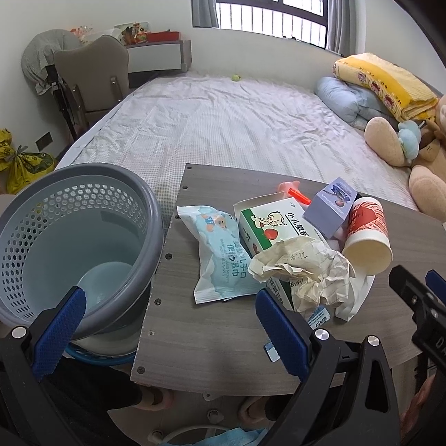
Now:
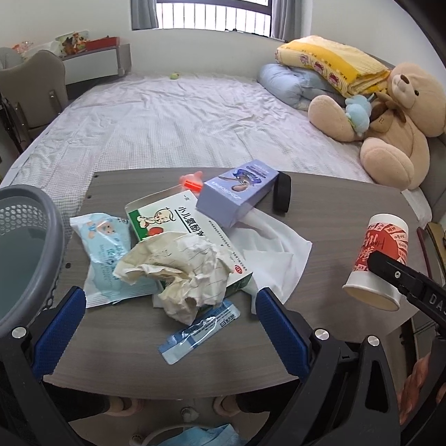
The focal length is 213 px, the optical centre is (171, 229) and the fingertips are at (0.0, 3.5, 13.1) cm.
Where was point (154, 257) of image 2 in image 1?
[289, 258]
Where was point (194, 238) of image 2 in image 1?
[321, 244]
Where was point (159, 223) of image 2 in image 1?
[273, 225]
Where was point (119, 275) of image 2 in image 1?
[253, 272]
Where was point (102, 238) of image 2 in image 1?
[221, 232]
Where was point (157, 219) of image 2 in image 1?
[271, 221]
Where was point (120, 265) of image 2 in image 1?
[255, 263]
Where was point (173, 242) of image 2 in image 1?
[309, 245]
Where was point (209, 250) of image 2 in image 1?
[336, 256]
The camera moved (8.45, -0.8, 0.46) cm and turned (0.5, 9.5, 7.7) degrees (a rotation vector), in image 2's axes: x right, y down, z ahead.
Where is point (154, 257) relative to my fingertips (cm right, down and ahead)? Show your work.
Match in image 1: (289, 258)
Lens distortion: too large to triangulate
Depth by eye ≈ 16.0 cm
Right of the camera = (x - centre x) · depth / focal length = (154 - 171) · 16.0 / 213 = -1.3 cm
Down from the camera = (y - centre y) · depth / focal length = (257 - 229) · 16.0 / 213 = 2.1 cm
From the fingertips = (right, down, depth) - fingertips = (-1.3, 2.1, 16.0) - (0.0, 3.5, 13.1) = (-1.3, -1.4, 2.9) cm
Between the fingers? no
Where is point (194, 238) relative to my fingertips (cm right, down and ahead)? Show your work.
Match in image 1: (321, 244)
Lens distortion: too large to triangulate
Depth by eye ≈ 16.1 cm
Right of the camera = (x - centre x) · depth / focal length = (194 - 171) · 16.1 / 213 = 1.7 cm
Down from the camera = (y - centre y) · depth / focal length = (238 - 229) · 16.1 / 213 = 0.7 cm
From the fingertips = (right, down, depth) - fingertips = (1.7, 0.7, 16.1) - (0.0, 3.5, 13.1) = (1.7, -2.8, 3.0) cm
Between the fingers? no
